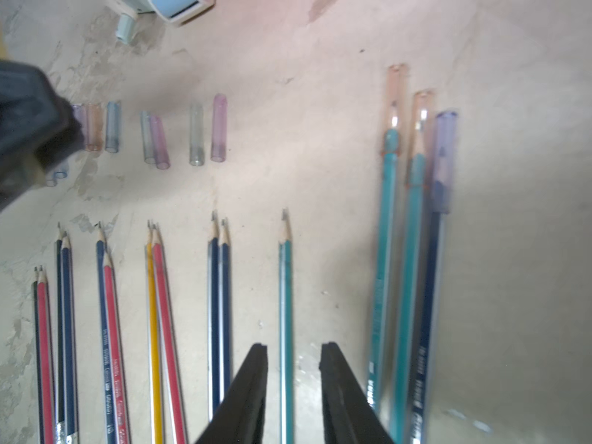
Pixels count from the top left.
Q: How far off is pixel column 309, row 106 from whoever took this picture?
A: The estimated depth of pixel column 309, row 106 from the camera is 6.4in.
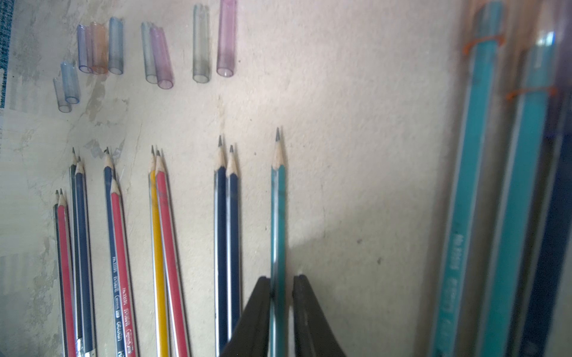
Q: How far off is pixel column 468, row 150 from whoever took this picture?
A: The estimated depth of pixel column 468, row 150 from the camera is 2.7in.
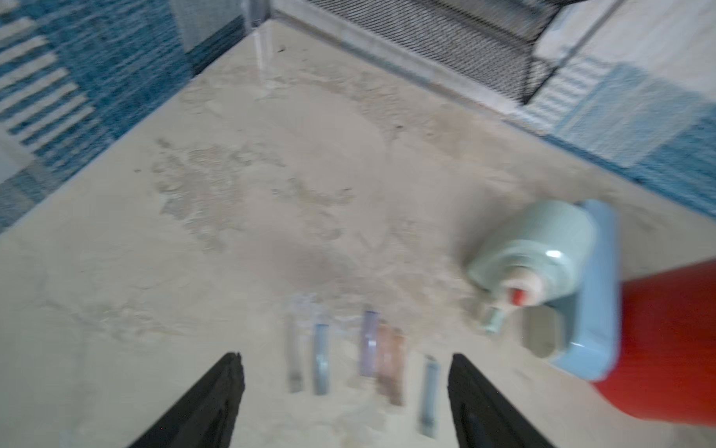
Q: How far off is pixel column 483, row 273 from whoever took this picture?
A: The estimated depth of pixel column 483, row 273 from the camera is 9.9in.
